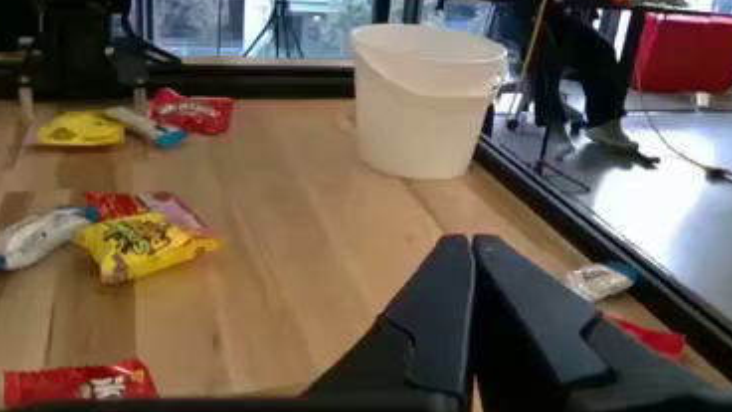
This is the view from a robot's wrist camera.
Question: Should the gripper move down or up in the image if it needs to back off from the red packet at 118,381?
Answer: up

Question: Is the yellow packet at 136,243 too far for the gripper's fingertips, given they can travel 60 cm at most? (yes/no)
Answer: no

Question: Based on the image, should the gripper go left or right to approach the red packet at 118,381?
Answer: left

